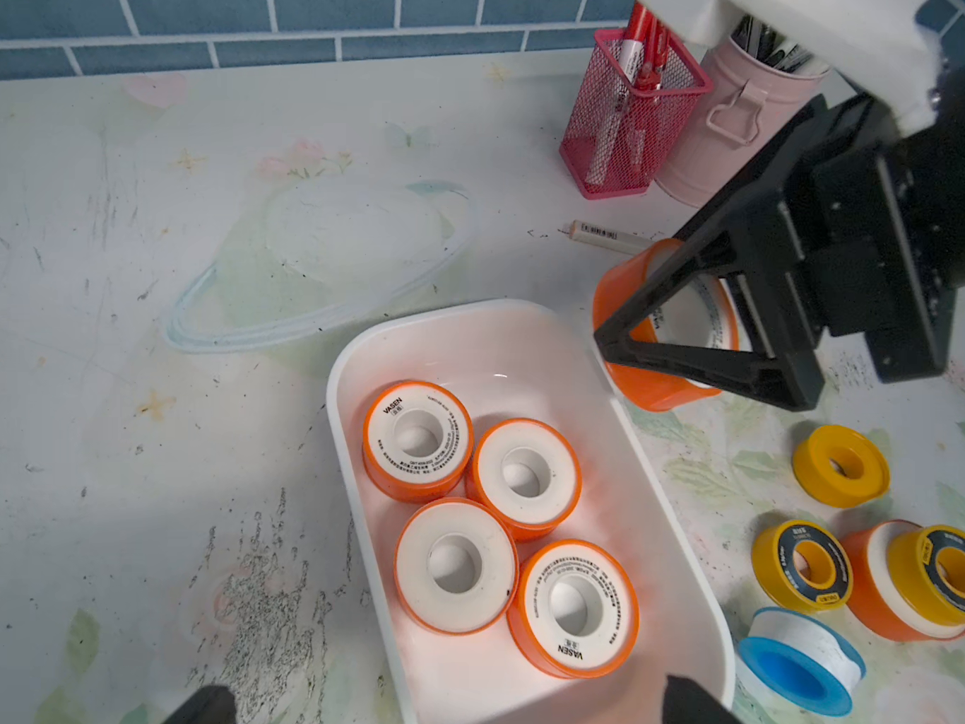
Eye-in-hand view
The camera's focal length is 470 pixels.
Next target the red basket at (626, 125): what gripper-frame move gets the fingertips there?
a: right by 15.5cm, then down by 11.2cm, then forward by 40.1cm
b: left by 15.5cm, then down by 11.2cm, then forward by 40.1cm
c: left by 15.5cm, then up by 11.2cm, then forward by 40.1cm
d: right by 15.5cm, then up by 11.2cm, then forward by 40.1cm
d: right by 15.5cm, then up by 11.2cm, then forward by 40.1cm
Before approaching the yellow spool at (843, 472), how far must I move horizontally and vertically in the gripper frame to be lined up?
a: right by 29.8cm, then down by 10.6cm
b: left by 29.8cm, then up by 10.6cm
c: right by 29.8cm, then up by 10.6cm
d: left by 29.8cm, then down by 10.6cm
a: right by 29.8cm, then down by 10.6cm
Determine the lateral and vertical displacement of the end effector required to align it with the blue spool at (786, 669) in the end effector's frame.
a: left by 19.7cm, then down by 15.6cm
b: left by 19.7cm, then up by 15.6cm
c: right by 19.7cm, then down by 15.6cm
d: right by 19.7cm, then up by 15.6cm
c: right by 19.7cm, then down by 15.6cm
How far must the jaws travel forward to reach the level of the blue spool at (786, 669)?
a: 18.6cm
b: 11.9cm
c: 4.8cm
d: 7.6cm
b: 11.9cm
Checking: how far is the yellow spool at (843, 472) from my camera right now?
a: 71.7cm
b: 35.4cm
b: 35.4cm
